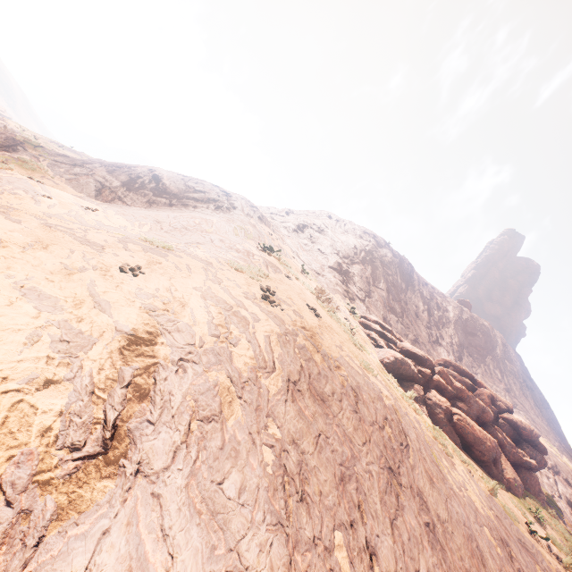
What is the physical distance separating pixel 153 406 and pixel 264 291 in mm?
5650

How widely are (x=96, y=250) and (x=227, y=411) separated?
3949 mm

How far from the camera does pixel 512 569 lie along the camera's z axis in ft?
23.5

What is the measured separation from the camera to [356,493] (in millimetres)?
4941

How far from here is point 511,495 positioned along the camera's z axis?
525 inches

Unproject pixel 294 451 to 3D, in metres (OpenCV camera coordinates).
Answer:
(0.14, 2.64, 4.56)

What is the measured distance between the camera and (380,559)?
14.6ft

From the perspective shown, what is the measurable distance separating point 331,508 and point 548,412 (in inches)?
2921

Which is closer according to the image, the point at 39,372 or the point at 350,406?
the point at 39,372

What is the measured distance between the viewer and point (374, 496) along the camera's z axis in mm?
5227

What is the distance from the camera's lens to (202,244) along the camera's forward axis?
40.8 feet

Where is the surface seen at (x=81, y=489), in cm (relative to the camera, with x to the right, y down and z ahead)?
(-170, 169, 238)

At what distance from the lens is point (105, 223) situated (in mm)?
10375

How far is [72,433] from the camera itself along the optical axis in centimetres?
257

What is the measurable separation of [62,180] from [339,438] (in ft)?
73.1

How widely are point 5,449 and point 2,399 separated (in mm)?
406

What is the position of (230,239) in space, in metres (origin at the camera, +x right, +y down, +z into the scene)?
(-2.84, -2.34, 14.52)

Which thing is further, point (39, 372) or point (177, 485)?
point (177, 485)

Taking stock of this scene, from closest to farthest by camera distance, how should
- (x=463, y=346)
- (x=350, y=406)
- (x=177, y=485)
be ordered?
(x=177, y=485), (x=350, y=406), (x=463, y=346)

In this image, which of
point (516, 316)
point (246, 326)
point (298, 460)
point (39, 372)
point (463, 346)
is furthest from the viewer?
point (516, 316)

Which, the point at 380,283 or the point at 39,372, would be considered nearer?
the point at 39,372

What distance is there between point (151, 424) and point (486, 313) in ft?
264

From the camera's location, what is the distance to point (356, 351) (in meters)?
10.1
